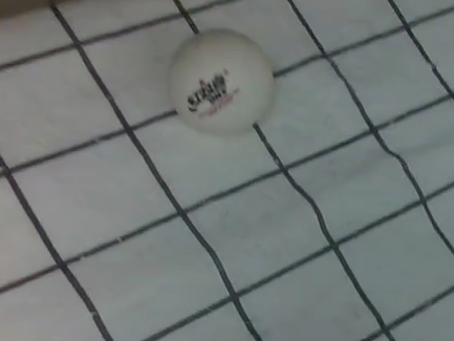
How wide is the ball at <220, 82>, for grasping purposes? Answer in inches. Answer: approximately 1.6 inches
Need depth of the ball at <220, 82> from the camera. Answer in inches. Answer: approximately 13.9 inches
